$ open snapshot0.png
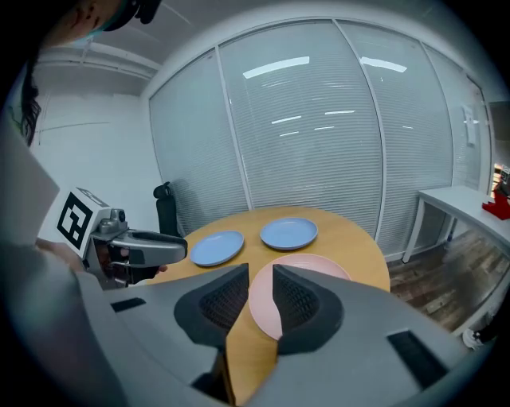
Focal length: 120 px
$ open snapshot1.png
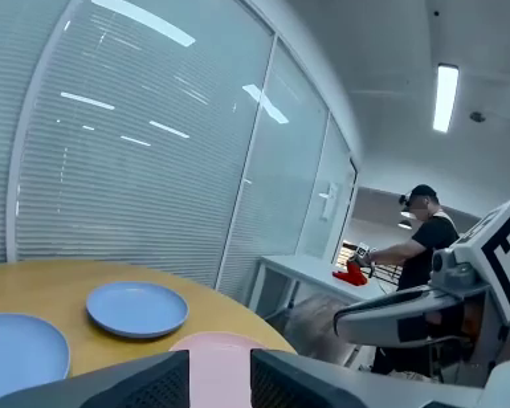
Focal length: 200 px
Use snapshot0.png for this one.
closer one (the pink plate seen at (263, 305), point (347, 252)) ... The pink plate seen at (263, 305)
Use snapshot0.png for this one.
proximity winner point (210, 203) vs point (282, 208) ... Point (282, 208)
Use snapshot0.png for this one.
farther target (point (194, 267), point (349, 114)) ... Point (349, 114)
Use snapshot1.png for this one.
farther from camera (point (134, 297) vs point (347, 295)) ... Point (347, 295)
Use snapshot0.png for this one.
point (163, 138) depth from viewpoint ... 1.108 metres
